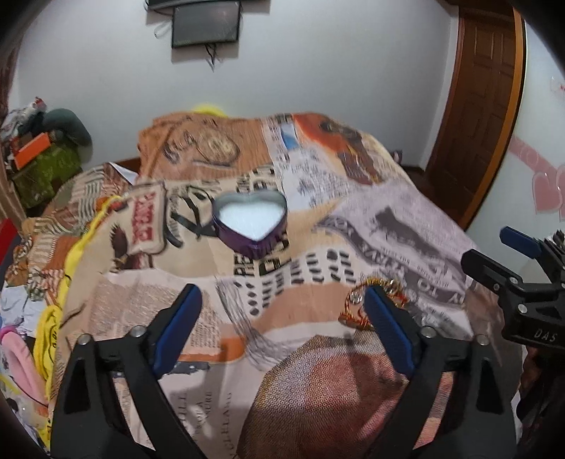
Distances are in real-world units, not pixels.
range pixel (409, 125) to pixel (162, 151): 198.6 centimetres
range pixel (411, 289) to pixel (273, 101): 140.7 centimetres
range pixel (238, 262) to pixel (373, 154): 56.0 centimetres
